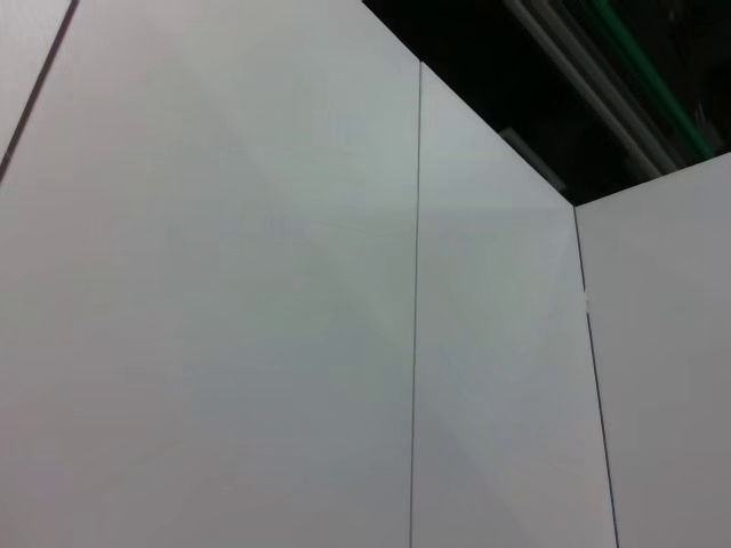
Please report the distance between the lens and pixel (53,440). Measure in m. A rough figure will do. 0.40 meters or so.
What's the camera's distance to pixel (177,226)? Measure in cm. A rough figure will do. 52 centimeters or so.
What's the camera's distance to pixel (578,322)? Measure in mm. 1062 millimeters from the camera.
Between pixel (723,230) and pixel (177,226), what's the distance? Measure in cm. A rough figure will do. Looks like 84 centimeters.
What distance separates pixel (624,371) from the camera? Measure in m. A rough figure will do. It's roughly 1.02 meters from the lens.
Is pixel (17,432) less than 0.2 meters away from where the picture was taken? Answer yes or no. No
